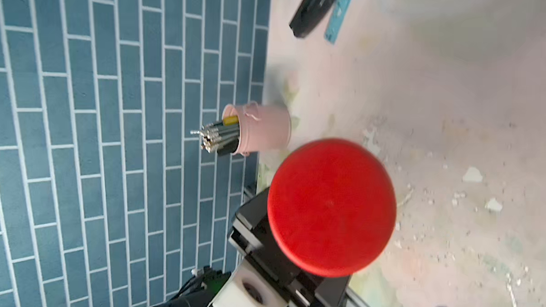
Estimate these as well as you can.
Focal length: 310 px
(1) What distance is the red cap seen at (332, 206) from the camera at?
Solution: Roughly 14.5 centimeters from the viewpoint.
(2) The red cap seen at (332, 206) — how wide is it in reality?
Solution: I'd put it at 6.1 centimeters.
